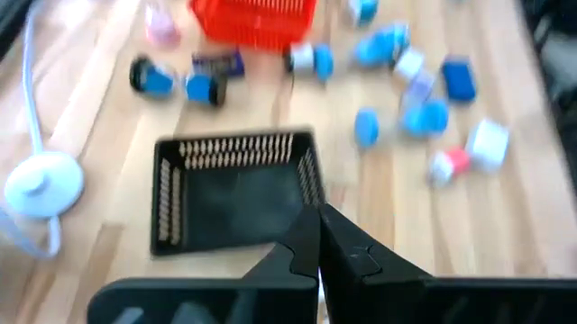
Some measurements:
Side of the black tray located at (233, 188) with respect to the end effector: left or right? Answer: left
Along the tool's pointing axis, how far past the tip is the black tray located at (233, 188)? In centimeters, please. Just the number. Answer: 19.5
